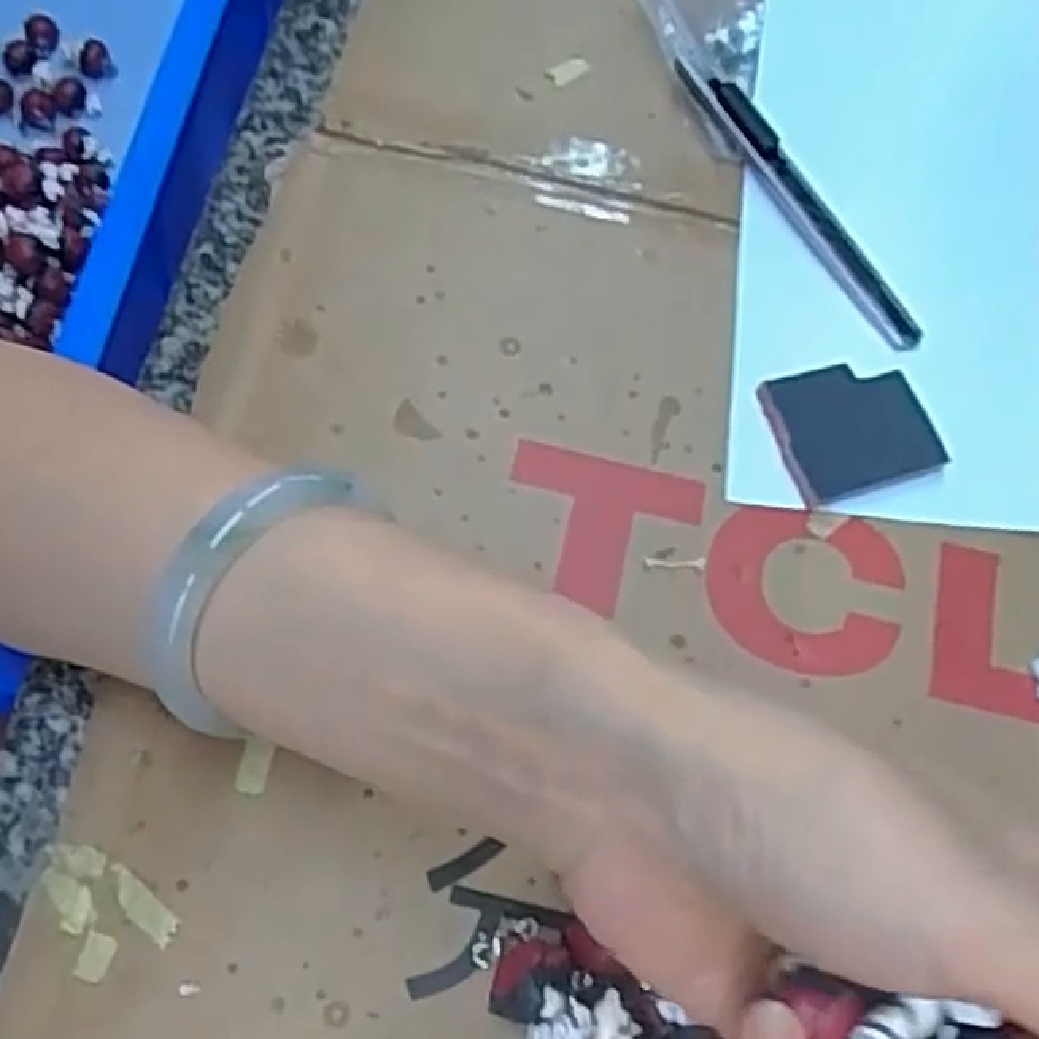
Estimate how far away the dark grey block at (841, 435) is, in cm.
33.4
